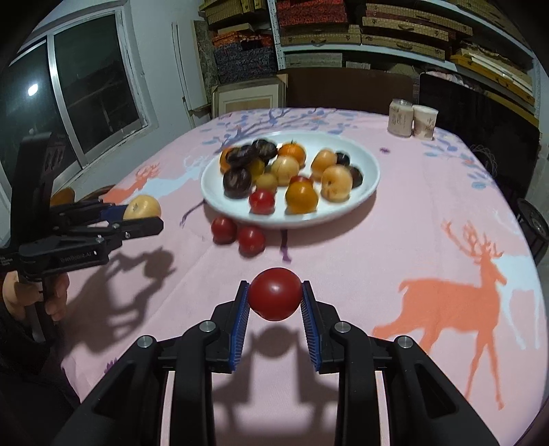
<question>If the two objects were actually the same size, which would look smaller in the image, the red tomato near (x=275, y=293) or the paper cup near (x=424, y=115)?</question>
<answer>the paper cup</answer>
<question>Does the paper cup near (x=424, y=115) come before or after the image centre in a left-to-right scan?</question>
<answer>after</answer>
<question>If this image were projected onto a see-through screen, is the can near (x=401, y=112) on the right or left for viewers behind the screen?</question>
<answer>left</answer>
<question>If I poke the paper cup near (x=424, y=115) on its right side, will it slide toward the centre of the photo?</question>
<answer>yes</answer>
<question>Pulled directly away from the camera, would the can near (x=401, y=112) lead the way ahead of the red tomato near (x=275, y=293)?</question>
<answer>yes</answer>
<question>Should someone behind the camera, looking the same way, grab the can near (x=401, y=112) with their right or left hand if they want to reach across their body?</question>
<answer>left</answer>
